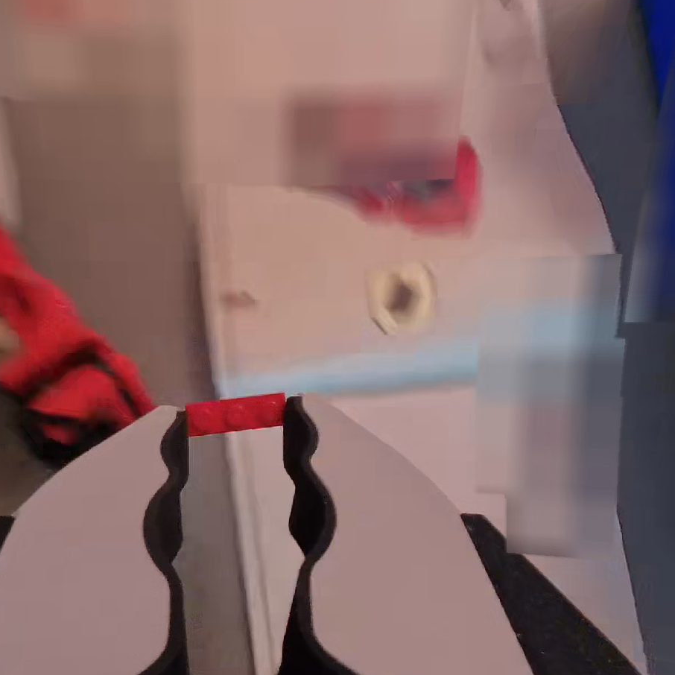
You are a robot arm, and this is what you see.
depth from camera for the small red plate at x=235, y=413 139 mm.
The spot at x=413, y=382 is less than 500 mm from camera, true? True or false? True.
Tell me which of the spot at x=425, y=238 and the spot at x=393, y=472 is more distant from the lens. The spot at x=425, y=238.
Please give distance of the small red plate at x=235, y=413 from the spot at x=280, y=530. 76 mm.
Along the viewing direction, how far away is the spot at x=280, y=530? 197 mm.
